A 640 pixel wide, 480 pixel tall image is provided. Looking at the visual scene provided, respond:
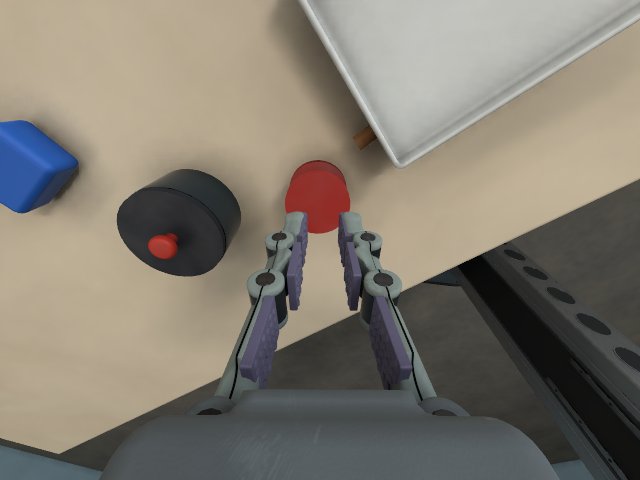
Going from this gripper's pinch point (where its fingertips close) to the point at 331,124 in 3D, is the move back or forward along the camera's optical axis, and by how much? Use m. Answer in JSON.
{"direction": "forward", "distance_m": 0.119}

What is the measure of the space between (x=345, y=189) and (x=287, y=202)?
0.204ft

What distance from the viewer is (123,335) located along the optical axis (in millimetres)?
457

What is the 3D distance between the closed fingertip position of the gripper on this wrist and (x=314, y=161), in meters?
0.163

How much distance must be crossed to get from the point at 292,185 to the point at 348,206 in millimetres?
63

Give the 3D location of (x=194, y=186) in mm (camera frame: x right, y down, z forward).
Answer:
(-133, -57, 255)

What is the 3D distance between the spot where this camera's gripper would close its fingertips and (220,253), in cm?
17.2

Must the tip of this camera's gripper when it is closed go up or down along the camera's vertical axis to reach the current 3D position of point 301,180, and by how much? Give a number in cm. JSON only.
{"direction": "up", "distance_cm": 6.1}

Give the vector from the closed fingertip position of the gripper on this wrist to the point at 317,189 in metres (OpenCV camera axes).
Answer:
(-0.004, -0.053, 0.106)

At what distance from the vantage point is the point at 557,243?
4.062ft

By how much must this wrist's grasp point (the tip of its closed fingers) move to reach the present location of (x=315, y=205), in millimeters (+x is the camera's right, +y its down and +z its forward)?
(-7, -38, 116)

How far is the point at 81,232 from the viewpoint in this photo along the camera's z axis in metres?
0.334

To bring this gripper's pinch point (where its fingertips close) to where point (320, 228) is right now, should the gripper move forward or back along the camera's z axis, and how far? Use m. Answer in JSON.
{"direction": "forward", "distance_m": 0.131}

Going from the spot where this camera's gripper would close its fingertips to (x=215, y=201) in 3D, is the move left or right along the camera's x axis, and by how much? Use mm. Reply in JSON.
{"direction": "left", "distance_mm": 116}

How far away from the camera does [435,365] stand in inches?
72.80

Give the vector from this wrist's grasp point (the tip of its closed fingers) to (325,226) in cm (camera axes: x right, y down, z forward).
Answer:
(0.4, -1.7, 13.0)

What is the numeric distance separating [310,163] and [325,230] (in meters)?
0.078

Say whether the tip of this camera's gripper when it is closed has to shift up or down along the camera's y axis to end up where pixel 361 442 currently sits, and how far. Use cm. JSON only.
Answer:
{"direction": "down", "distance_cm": 3.3}

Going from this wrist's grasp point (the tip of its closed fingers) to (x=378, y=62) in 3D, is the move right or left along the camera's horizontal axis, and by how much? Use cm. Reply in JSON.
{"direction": "right", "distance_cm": 4.9}

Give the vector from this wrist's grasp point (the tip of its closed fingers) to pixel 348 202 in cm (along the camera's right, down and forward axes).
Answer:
(2.8, -4.1, 11.4)
